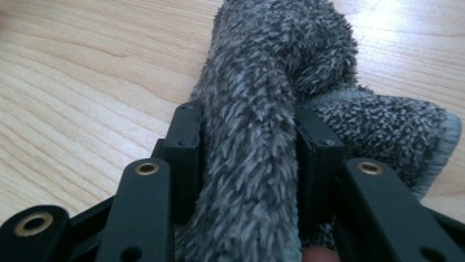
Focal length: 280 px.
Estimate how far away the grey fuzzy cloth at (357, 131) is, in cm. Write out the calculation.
True span ≈ 8.0 cm
Opposite edges: (203, 114), (457, 142)
Span in the image = √((457 - 203)² + (142 - 114)²) = 256 px
Depth = focal length · true span / span in the image = 280 · 8.0 / 256 = 8.8 cm
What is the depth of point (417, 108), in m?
0.092
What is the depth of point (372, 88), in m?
0.145
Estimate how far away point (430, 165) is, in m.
0.089
